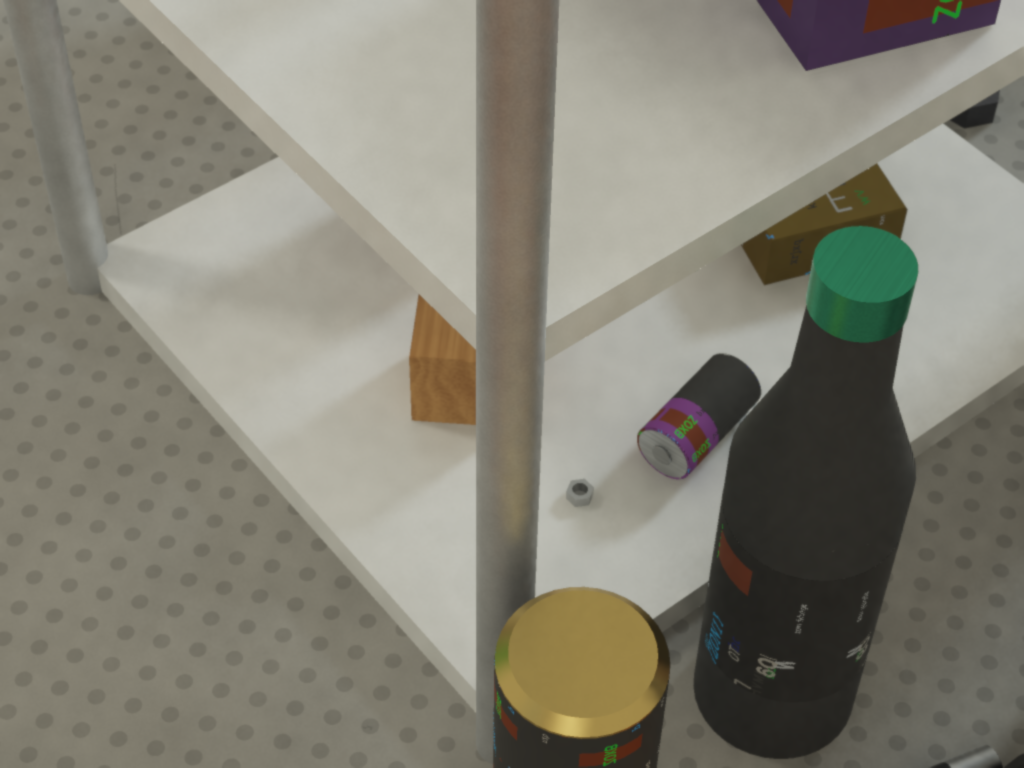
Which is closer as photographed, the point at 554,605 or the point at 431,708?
the point at 554,605

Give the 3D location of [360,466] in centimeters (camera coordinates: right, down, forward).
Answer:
(-6.0, 3.3, 79.1)

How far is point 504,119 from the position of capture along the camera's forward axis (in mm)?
482

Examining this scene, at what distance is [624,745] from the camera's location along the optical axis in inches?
23.36

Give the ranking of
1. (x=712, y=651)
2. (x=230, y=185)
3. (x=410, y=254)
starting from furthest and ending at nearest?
(x=230, y=185), (x=712, y=651), (x=410, y=254)

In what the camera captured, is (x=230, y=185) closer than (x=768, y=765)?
No

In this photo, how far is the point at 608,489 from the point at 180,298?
0.205 metres

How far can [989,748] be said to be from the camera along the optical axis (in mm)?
715

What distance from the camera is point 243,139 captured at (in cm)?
93.3

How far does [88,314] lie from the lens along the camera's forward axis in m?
0.861

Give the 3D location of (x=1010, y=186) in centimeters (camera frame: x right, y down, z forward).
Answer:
(22.5, -8.9, 89.8)

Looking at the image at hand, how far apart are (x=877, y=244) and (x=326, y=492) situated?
0.287 m

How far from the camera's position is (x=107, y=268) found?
858 mm

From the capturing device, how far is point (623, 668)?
23.40 inches

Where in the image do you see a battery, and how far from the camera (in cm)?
(699, 416), 77.8 cm

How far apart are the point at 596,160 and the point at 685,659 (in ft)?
0.748

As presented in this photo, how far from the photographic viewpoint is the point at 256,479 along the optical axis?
2.642 ft

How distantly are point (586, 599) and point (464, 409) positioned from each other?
7.89 inches
